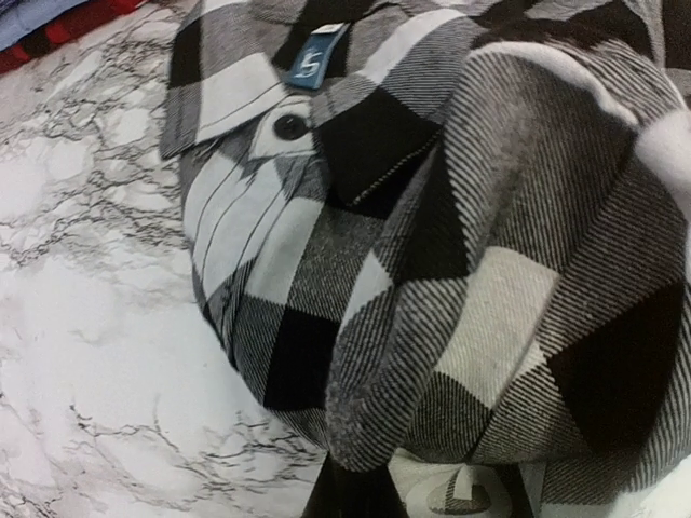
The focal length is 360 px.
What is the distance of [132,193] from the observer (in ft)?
0.490

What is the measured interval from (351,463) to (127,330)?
12.4cm

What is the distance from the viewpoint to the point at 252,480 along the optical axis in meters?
0.134

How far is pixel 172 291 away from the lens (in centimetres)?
14.4

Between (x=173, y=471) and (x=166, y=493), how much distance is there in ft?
0.047

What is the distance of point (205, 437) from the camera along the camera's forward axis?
5.35 inches

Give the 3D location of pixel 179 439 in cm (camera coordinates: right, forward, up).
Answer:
(-7.6, 13.5, -7.6)

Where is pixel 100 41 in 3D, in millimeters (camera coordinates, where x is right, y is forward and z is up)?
(-159, 162, 142)

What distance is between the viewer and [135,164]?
0.496 ft

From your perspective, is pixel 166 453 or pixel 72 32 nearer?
pixel 166 453

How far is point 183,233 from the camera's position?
146 mm

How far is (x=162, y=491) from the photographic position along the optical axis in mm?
132

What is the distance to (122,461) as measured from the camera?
133 millimetres

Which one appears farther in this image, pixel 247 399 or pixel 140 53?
pixel 140 53

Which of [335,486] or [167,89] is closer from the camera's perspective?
[335,486]

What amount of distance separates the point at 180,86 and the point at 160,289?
0.099m

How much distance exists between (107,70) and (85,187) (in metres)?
0.075

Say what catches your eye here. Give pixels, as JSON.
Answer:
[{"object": "shirt", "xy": [454, 248]}]
